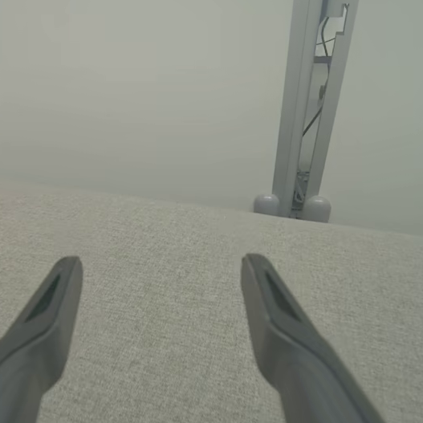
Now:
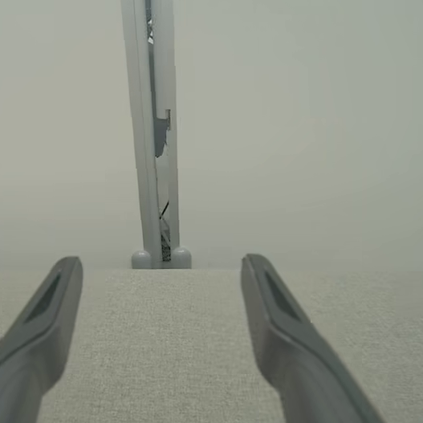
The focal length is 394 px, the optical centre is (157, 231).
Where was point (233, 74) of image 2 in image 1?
out of view
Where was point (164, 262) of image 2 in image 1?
[294, 211]
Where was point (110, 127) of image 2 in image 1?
[259, 27]
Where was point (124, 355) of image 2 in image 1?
hidden
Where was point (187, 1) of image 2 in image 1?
out of view
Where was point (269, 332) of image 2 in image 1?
on the gripper
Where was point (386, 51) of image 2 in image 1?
out of view
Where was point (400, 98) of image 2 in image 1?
out of view
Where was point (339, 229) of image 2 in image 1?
out of view
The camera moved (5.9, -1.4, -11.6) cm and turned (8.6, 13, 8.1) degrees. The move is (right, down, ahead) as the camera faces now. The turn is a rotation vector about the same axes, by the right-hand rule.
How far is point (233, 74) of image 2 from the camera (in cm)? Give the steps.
In image 1: out of view, so can't triangulate
Depth ≈ 63.0 cm
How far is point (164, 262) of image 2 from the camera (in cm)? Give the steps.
In image 1: (294, 211)
Lens distortion: small
Corrected for the turn = (294, 211) rotated by (-8.6, -13, -8.1) degrees = (200, 258)
Disparity in x = 200 − 164 = 36 px
Pixels from centre = 200 − 157 = 43 px
Depth = (focal length × move right − pixels from centre × move ahead) / disparity = (394 × 5.9 − 43 × (-11.6)) / 36 = (2324.6 − (-498.8)) / 36 = 2823.4 / 36 = 78.4 cm
